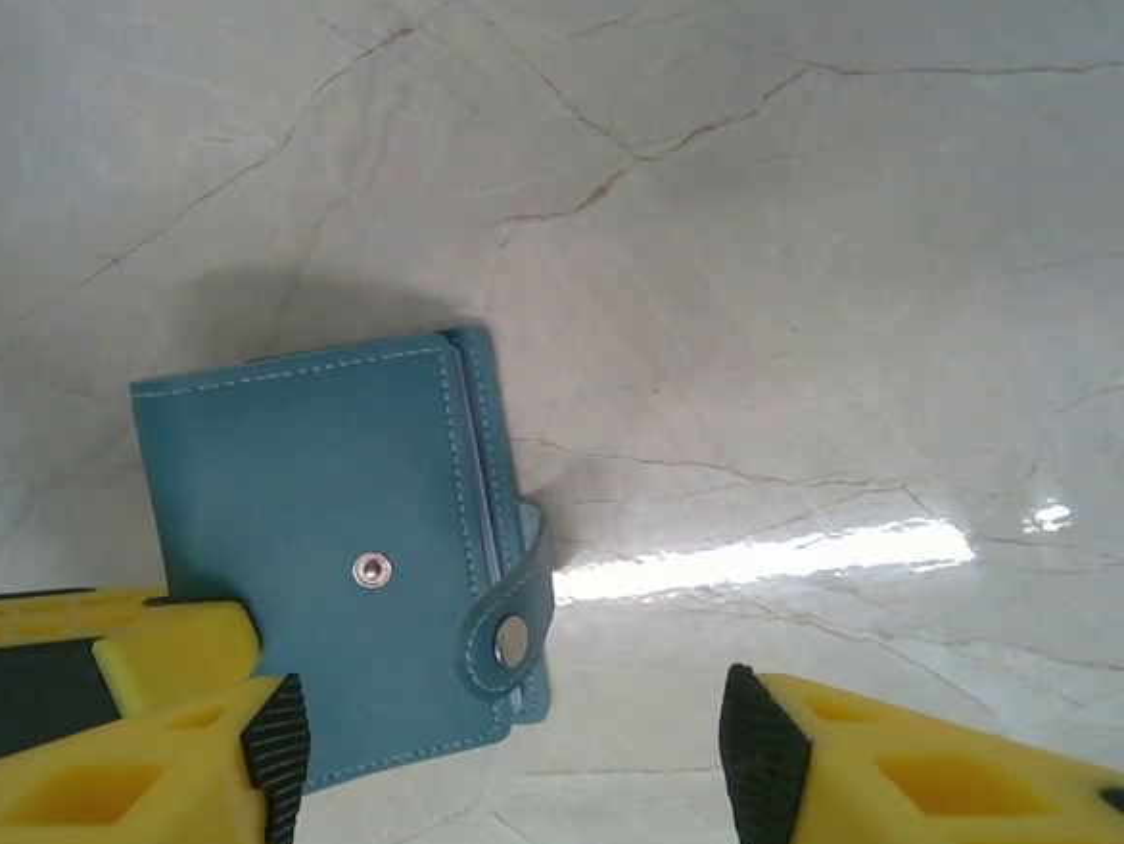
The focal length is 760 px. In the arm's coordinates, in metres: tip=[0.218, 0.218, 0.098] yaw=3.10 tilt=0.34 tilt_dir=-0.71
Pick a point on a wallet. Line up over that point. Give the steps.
Wallet: pixel (332, 493)
Spot straight below the gripper: (611, 488)
Gap right in the image ~ -0.060 m
Gap up in the image ~ 0.002 m
Image right, in the arm's axes = (cos(yaw), sin(yaw)) = (cos(3.10), sin(3.10)) = (-0.999, 0.042)
Image up, in the arm's axes = (-sin(yaw), cos(yaw)) = (-0.042, -0.999)
Move = gap right * image right + gap up * image up = -0.060 * (-0.999, 0.042) + 0.002 * (-0.042, -0.999) = (0.060, -0.005) m
Goal = tip + move = (0.218, 0.218) + (0.060, -0.005) = (0.278, 0.213) m
Distance to move = sqrt(0.060**2 + (-0.005)**2) = 0.060 m
Lined up before the move (within 0.02 m)? 0.060 >= 0.02, so no
